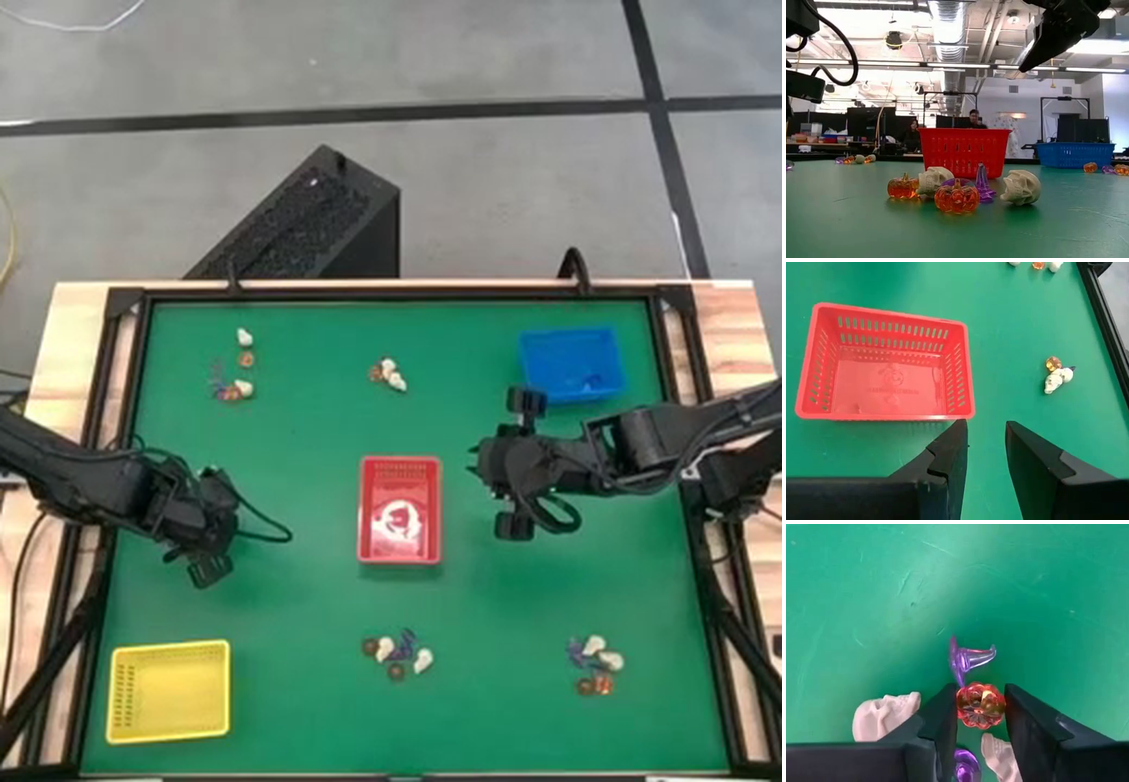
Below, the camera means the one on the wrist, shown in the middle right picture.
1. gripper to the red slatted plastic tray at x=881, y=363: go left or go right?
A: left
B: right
A
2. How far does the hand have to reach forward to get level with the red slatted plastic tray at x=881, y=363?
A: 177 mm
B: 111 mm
A
